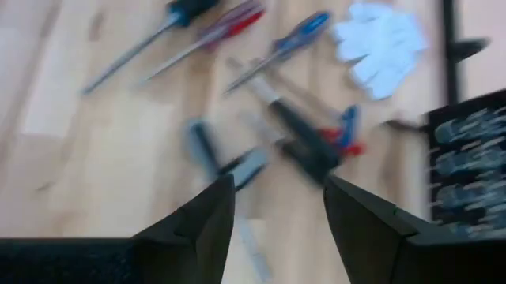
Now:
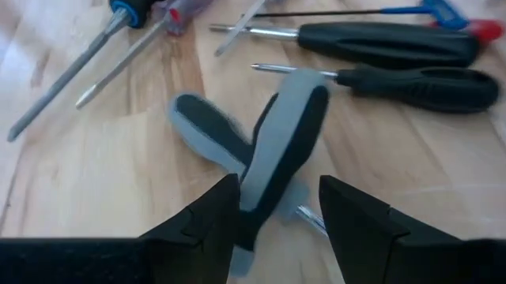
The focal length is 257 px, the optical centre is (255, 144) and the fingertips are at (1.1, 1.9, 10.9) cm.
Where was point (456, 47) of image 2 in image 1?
[329, 156]
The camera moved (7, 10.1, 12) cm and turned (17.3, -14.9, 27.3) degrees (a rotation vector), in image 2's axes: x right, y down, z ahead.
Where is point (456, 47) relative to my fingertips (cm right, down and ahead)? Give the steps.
In image 1: (329, 156)
Lens distortion: small
Corrected for the turn = (329, 156) rotated by (-17.3, 14.9, -27.3) degrees = (429, 181)
Shift in y = 181 - 47 = 134 px
Pixels from centre = 181 - 144 = 37 px
Depth = (focal length * move down - pixels from centre * move ahead) / shift = (257 * 10.1 - 37 * 12) / 134 = (2595.7 - 444) / 134 = 2151.7 / 134 = 16.1 cm
Right of the camera ≈ 12.8 cm
Down from the camera ≈ -6.2 cm
From the fingertips = (right, down, depth) - fingertips = (12.8, -6.2, 16.1) - (1.1, 1.9, 10.9) = (11.7, -8.1, 5.2) cm
Would closing now pinch that exact spot? no
